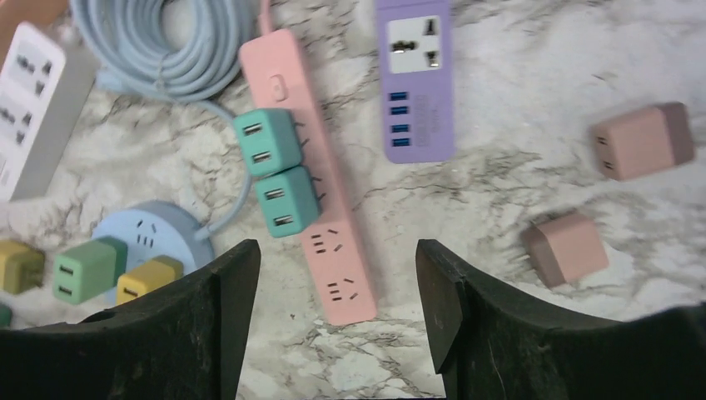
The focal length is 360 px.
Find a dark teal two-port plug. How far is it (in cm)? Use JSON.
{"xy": [268, 137], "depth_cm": 22.3}
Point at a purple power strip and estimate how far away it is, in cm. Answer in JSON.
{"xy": [413, 20], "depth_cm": 23.4}
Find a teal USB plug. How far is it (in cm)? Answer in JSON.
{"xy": [285, 191], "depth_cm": 22.9}
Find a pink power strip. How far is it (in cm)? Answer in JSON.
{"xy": [273, 62], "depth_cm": 25.7}
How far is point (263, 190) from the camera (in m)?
0.232
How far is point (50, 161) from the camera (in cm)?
33.1
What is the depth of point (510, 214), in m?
0.280
